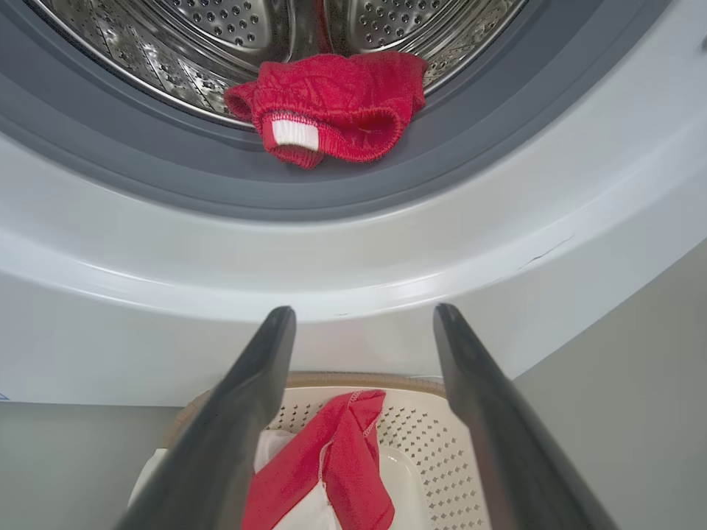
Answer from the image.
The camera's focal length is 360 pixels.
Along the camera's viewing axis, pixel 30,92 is 17.8 cm out.
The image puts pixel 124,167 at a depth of 19.5 cm.
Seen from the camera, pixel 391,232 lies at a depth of 24.5 cm.
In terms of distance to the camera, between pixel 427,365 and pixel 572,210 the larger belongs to pixel 427,365.
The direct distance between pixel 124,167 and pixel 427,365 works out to 31.3 cm.
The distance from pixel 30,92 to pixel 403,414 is 38.0 cm.
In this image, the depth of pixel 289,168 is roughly 21.4 cm.
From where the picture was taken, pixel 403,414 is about 37.1 cm away.
